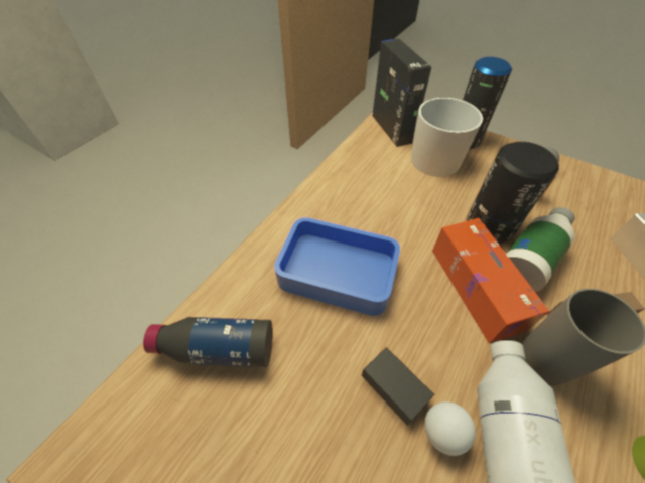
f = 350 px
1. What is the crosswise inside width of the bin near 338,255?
0.082 m
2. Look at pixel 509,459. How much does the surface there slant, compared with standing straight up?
43 deg
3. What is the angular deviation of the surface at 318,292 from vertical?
0 deg
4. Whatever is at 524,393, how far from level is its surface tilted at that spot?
11 deg
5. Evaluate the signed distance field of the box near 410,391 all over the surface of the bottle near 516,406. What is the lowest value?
0.039 m
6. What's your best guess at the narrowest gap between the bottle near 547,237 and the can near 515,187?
0.007 m
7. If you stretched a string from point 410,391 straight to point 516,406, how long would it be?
0.089 m
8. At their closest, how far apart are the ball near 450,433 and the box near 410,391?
0.005 m
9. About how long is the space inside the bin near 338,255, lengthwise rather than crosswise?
0.127 m
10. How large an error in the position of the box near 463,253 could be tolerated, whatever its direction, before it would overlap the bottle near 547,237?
0.005 m
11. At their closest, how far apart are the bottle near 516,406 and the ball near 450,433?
0.006 m
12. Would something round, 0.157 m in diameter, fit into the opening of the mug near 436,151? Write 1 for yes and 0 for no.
0
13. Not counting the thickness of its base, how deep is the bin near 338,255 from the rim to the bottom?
0.029 m
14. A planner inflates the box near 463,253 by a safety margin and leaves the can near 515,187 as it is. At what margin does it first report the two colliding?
0.017 m
